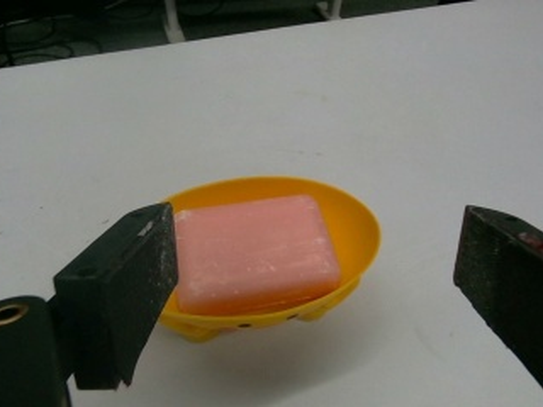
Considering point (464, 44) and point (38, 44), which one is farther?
point (38, 44)

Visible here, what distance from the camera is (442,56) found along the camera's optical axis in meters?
0.39

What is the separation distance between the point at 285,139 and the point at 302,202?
0.12 metres

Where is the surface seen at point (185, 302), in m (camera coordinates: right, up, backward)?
(-0.038, -0.044, -0.164)

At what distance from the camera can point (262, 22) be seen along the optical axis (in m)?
1.34

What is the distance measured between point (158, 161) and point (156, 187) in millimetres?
24

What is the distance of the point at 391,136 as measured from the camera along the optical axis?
0.31 metres

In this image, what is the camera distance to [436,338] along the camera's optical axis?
0.21 metres

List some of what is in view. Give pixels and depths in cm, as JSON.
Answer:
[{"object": "yellow oval soap dish", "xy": [357, 224], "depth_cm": 19.5}]

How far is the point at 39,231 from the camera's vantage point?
0.23m

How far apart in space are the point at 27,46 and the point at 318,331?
59.27 inches

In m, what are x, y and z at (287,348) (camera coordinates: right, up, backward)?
(0.009, -0.079, -0.201)

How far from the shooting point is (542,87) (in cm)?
36.8

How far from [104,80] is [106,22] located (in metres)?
1.30

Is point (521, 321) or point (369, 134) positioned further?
point (369, 134)

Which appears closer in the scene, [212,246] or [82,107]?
[212,246]

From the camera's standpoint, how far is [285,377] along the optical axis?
0.19 m

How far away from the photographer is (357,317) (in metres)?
0.21
